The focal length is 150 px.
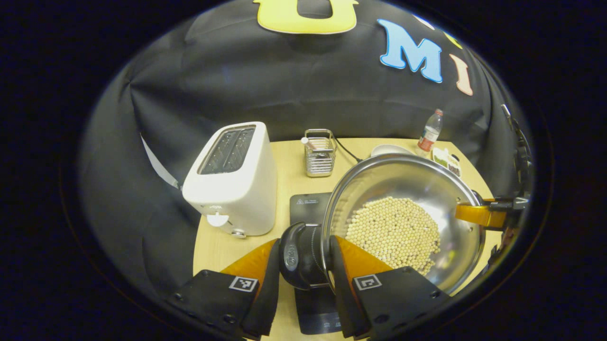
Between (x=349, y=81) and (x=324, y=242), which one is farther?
(x=349, y=81)

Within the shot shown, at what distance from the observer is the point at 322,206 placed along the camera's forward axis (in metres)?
0.283

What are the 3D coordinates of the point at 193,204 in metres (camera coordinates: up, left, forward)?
(-0.049, 0.145, 0.158)

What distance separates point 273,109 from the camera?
0.427 meters

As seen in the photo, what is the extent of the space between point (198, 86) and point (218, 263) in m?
0.532

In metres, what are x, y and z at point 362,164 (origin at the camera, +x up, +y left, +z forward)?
(0.011, -0.081, 0.197)

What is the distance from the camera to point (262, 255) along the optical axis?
0.343 feet

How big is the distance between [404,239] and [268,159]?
0.948 ft

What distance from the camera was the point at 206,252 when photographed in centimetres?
23.0

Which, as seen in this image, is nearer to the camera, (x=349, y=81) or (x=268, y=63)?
(x=268, y=63)

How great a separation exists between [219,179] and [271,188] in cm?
13.7

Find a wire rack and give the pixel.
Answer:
(320, 153)

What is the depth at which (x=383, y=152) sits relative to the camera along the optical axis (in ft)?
1.515

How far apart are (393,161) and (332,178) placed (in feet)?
0.694

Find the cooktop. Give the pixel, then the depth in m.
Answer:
[308, 208], 0.280 m

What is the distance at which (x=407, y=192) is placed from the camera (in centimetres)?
22.3

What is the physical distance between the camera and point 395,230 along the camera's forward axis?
0.597 feet

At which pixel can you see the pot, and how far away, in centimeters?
(403, 208), 20.9 centimeters

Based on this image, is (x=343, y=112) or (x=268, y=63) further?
(x=343, y=112)

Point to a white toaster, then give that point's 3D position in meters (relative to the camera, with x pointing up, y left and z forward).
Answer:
(232, 180), at (-0.012, 0.089, 0.177)

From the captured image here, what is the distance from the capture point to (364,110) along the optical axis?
0.465 metres
